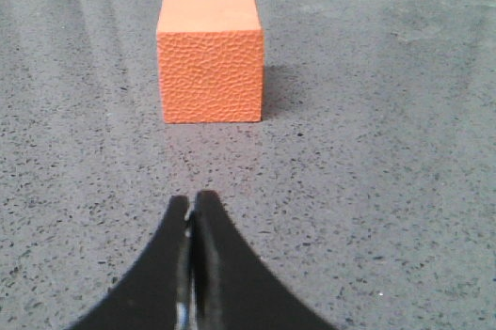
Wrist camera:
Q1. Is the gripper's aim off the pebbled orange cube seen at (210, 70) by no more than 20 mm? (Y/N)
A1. Y

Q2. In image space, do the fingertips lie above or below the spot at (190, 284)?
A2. above

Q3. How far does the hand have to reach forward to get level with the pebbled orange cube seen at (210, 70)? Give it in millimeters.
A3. 154 mm

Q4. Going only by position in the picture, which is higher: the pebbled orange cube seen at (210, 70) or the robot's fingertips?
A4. the pebbled orange cube seen at (210, 70)

